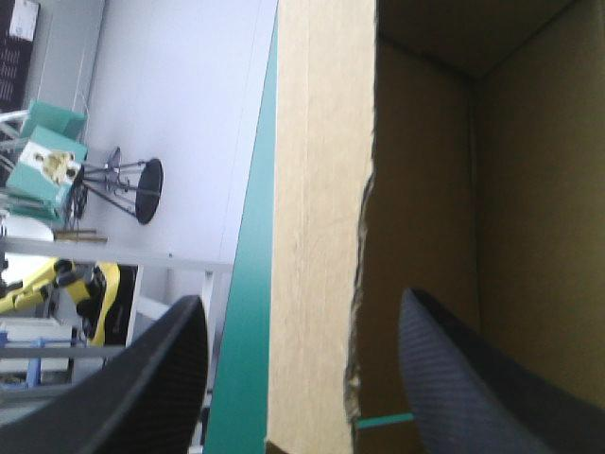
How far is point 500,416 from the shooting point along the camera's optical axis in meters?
0.066

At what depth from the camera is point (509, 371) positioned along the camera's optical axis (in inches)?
3.17

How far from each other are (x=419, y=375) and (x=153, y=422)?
2.15 inches

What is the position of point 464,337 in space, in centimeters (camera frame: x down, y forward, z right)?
(2.6, 9.2, 3.2)

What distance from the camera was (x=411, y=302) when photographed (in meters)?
0.109

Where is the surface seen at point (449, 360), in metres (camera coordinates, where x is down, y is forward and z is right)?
(0.029, 0.085, 0.027)

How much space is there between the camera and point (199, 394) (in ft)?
0.356

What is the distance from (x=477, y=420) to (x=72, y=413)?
6.0cm

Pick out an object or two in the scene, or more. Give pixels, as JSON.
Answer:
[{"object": "box", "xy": [317, 189]}]

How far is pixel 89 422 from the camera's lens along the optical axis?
0.215ft

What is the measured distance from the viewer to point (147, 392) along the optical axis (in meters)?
0.076

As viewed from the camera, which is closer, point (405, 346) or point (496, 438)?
point (496, 438)

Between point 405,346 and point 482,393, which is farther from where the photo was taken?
point 405,346

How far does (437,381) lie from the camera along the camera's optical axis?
3.54 inches

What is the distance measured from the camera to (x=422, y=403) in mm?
100

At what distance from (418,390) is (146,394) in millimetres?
57

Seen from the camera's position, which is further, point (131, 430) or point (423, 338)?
point (423, 338)
